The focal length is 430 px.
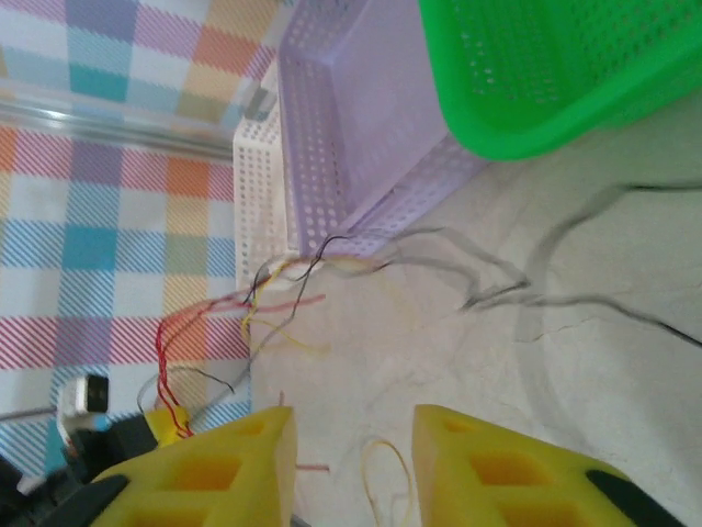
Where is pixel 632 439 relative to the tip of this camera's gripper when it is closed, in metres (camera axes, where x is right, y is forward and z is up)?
(0.168, 0.159, -0.068)

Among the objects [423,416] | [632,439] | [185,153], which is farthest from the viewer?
[185,153]

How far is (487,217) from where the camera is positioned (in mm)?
357

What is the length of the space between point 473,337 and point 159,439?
12.30 inches

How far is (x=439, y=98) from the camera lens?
0.27 metres

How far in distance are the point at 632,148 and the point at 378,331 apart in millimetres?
299

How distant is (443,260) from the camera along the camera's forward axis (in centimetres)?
39.9

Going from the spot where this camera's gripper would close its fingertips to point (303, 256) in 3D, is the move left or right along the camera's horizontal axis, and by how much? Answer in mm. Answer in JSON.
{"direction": "left", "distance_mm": 48}

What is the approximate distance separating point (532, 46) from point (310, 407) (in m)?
0.51

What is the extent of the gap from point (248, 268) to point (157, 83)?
1.241 feet

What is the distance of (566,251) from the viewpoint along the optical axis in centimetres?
29.5

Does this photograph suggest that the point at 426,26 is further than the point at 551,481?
Yes

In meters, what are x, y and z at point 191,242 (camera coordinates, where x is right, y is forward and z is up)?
(-0.327, 0.911, 0.049)

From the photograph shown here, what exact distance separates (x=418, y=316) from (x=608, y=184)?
0.680 feet

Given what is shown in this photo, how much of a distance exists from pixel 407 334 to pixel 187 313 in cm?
58.1

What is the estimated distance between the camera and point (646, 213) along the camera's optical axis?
25.2 centimetres

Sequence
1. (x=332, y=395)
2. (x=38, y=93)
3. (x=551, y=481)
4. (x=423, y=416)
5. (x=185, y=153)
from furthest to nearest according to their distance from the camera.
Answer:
(x=185, y=153) > (x=38, y=93) > (x=332, y=395) > (x=423, y=416) > (x=551, y=481)

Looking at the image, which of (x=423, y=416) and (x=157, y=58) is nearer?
(x=423, y=416)

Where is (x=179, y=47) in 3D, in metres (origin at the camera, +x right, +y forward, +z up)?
(-0.265, 0.679, 0.345)

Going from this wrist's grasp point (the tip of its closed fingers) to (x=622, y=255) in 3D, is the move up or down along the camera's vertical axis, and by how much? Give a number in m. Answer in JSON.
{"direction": "up", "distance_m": 0.041}

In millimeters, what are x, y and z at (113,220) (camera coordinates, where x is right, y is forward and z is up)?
(-457, 843, 88)

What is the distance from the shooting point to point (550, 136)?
0.20m

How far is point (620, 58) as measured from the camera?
264mm

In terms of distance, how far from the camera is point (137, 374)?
803mm

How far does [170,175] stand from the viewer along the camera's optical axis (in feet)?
3.02

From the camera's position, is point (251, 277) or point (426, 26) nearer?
point (426, 26)

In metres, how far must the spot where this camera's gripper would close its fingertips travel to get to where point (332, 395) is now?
0.49
